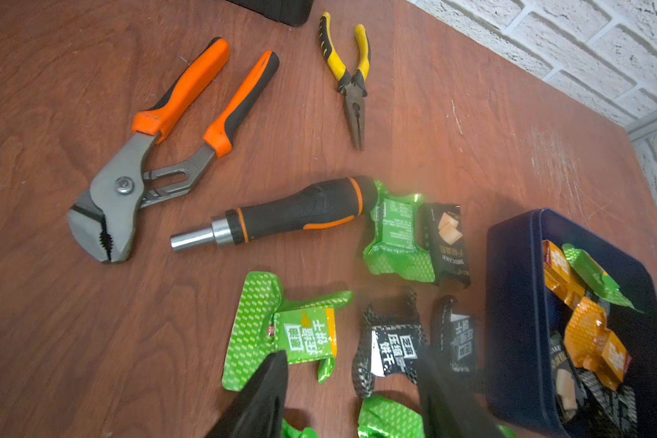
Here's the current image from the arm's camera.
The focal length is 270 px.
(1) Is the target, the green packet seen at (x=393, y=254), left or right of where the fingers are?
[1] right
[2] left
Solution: [1] right
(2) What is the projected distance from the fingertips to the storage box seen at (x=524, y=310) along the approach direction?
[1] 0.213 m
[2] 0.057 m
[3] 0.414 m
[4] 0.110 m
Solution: [4] 0.110 m
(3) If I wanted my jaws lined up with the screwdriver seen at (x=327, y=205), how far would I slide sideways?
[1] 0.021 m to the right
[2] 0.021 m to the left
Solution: [2] 0.021 m to the left
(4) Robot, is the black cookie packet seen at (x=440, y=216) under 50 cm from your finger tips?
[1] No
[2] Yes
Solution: [2] Yes
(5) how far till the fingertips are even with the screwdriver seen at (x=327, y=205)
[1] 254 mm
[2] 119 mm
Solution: [2] 119 mm
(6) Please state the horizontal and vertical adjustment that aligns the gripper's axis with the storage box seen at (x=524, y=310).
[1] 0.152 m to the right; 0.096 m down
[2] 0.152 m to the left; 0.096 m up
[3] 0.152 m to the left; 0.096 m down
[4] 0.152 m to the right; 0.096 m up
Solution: [1] 0.152 m to the right; 0.096 m down
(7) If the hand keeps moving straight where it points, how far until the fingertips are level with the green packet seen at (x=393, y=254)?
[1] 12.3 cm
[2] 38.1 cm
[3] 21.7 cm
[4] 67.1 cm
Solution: [1] 12.3 cm
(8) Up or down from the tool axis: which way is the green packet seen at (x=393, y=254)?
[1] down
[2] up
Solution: [1] down
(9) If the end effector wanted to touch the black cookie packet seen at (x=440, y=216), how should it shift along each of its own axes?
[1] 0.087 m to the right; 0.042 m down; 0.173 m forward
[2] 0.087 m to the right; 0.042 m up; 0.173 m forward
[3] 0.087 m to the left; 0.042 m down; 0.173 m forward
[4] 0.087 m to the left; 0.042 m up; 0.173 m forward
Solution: [1] 0.087 m to the right; 0.042 m down; 0.173 m forward
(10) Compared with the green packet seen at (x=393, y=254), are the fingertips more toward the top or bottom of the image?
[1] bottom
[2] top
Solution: [1] bottom
